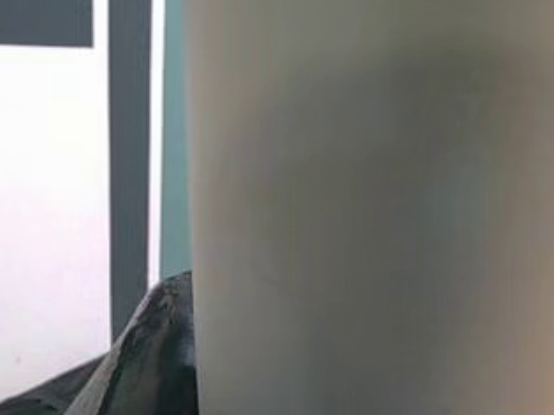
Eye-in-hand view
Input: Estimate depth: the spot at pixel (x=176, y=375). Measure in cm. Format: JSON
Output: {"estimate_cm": 6.5}
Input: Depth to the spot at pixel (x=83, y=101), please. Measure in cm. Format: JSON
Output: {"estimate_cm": 90.0}
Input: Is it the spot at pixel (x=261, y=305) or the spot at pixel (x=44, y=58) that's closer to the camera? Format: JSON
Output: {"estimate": "spot at pixel (x=261, y=305)"}
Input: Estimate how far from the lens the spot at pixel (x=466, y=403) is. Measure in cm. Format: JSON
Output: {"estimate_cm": 5.3}
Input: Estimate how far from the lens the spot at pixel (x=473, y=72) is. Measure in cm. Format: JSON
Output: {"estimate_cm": 5.4}
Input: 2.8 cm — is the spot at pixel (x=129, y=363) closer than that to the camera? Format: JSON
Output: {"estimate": false}
